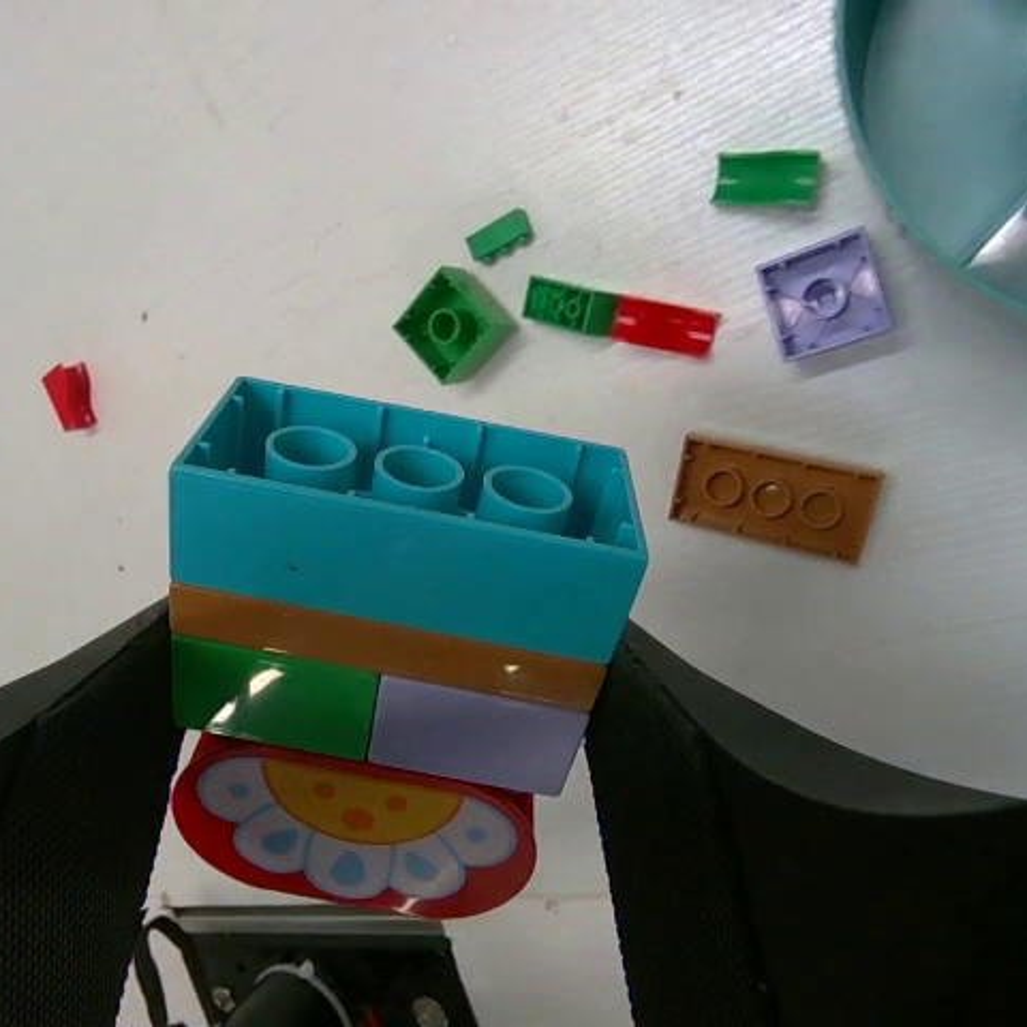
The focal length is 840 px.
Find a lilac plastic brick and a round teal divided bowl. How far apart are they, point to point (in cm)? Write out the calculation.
Lilac plastic brick: pixel (824, 298), depth ~ 26.0 cm
Round teal divided bowl: pixel (976, 97), depth ~ 23.6 cm
Gap in the image plane ~ 6.1 cm
Depth gap = 26.0 - 23.6 = 2.4 cm
Total distance = sqrt(gap in the image plane**2 + depth gap**2) = sqrt(6.1**2 + 2.4**2) = 6.6 cm
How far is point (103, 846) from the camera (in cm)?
10.7
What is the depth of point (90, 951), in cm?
10.3
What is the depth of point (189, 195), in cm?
39.2
